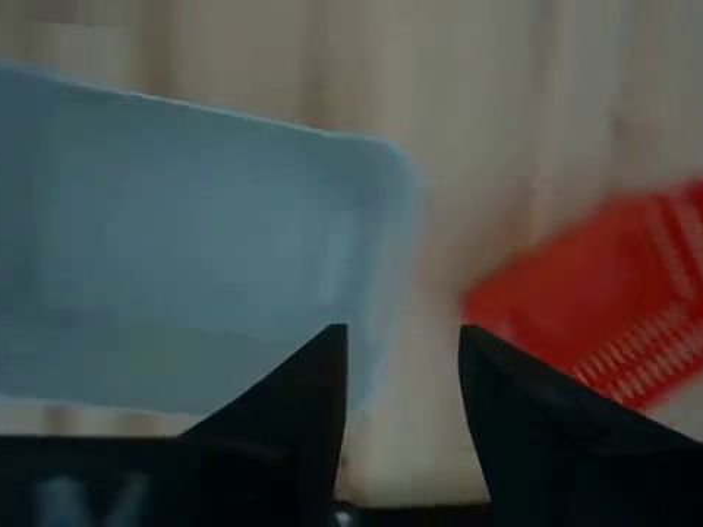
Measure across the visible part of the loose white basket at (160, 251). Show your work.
Physical size ≈ 15.3 cm
Opposite edges: (99, 404), (165, 101)
Size in pixels = √((165 - 99)² + (404 - 101)²) = 310 px
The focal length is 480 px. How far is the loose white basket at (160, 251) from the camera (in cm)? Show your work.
Depth = focal length · physical size / size in pixels = 480 · 15.3 / 310 = 23.7 cm
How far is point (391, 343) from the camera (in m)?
0.301
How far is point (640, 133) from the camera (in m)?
0.290
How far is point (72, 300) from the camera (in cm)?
25.8
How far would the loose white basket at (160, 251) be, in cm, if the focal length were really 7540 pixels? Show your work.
Depth = focal length · physical size / size in pixels = 7540 · 15.3 / 310 = 372.1 cm
